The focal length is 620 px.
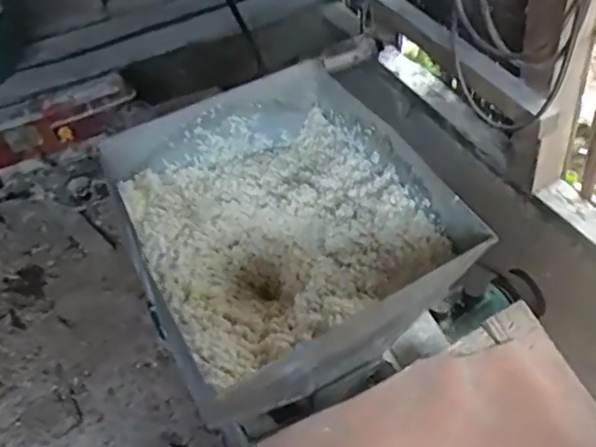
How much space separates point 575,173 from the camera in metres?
1.35

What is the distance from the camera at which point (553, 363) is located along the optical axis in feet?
1.97

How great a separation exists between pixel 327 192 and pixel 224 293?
12.6cm

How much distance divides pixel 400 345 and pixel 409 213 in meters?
0.17

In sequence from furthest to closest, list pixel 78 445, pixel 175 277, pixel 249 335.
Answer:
pixel 78 445 > pixel 175 277 > pixel 249 335

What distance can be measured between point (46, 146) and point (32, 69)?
221 mm

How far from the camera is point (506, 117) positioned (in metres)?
1.30

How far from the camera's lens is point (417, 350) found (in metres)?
0.62

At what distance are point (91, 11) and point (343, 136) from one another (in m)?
1.66

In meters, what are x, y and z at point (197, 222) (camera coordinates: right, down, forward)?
(-0.088, 0.000, 0.565)

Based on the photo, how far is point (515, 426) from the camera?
21.81 inches

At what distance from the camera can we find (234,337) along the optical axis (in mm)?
475

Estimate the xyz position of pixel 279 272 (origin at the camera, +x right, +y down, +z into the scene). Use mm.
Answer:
(-15, 44, 556)

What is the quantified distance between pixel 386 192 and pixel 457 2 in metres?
0.78

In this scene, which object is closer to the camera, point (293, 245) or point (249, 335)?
point (249, 335)

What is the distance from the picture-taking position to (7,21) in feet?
5.81

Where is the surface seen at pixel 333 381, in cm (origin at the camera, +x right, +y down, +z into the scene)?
(3.6, 15.6, 60.2)

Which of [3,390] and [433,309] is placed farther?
[3,390]

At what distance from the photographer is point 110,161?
56.4 centimetres

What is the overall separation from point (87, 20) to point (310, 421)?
178.1cm

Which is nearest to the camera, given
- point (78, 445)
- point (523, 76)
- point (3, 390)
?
point (523, 76)

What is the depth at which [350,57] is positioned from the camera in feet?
5.16

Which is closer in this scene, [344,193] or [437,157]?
[344,193]
